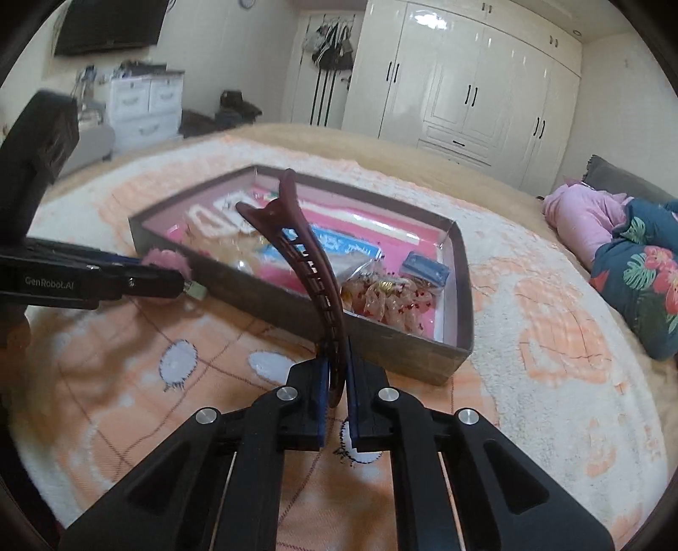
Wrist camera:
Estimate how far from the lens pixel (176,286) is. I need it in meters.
I'd estimate 0.141 meters.
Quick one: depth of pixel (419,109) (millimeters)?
Roughly 2038 millimeters from the viewpoint.
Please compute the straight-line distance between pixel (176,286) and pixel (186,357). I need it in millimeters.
My estimate is 45 millimeters.
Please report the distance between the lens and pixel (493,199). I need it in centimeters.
It's about 74.2 centimeters away.
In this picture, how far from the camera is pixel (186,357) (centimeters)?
Close to 13.4 centimeters.
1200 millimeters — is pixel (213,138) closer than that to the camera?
yep
